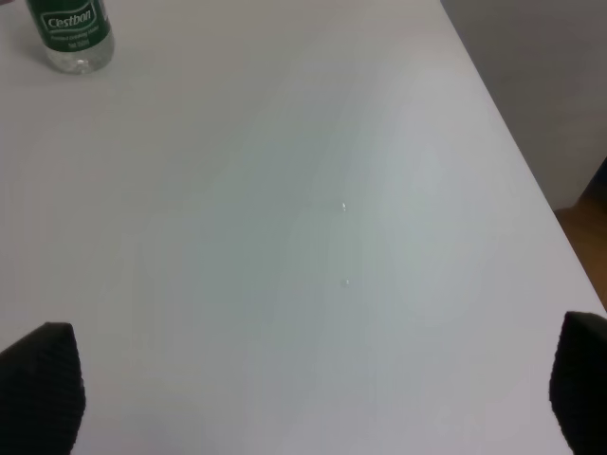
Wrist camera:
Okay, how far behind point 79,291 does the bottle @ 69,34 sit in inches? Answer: about 3.7 in
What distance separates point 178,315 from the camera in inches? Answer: about 14.9 in
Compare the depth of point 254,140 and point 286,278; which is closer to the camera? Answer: point 286,278
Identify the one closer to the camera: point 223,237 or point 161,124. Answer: point 223,237
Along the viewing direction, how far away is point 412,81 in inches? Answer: about 20.4 in
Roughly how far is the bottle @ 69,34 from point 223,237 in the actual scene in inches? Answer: about 8.9 in
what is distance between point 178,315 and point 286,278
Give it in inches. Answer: about 3.0 in
